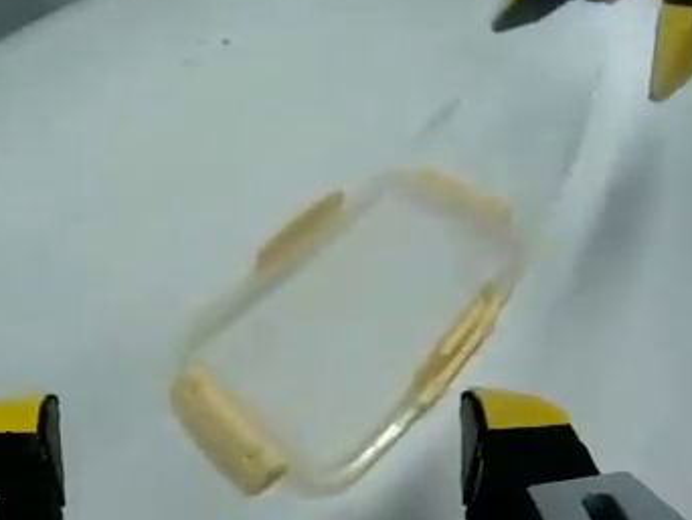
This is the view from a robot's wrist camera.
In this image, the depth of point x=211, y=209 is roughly 0.263 m.
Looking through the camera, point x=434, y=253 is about 0.238 m away.
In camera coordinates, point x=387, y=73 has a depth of 0.363 m.
